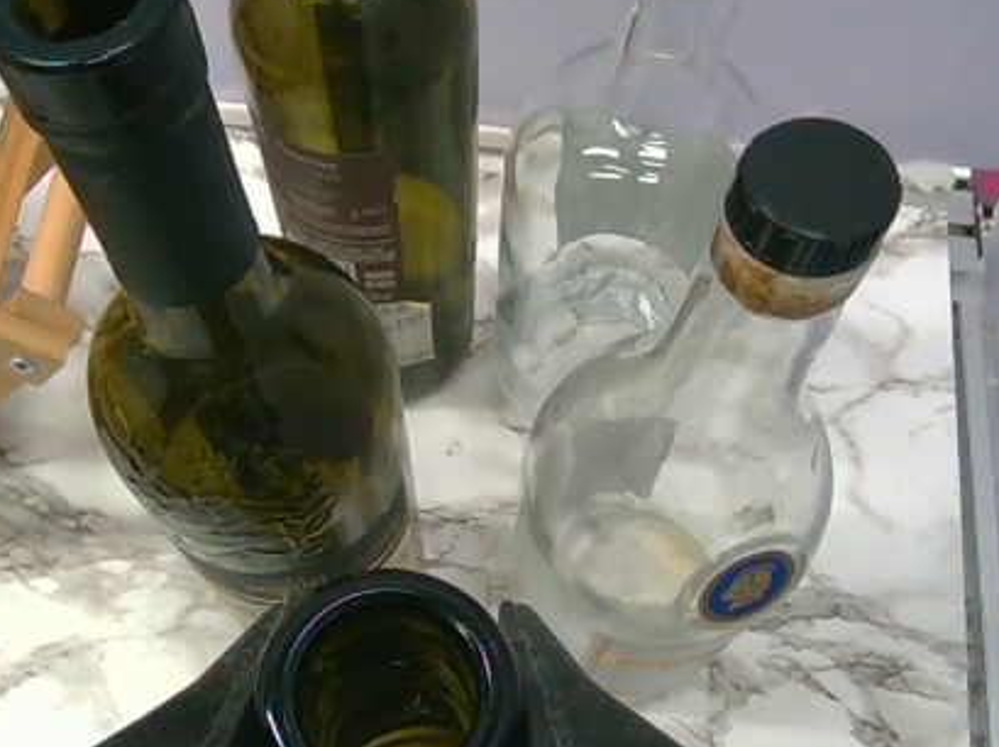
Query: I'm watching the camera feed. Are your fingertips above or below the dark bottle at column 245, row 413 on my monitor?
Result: Below
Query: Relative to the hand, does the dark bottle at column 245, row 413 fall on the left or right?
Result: Left
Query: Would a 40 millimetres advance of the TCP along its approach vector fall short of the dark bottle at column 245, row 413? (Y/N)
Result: Y
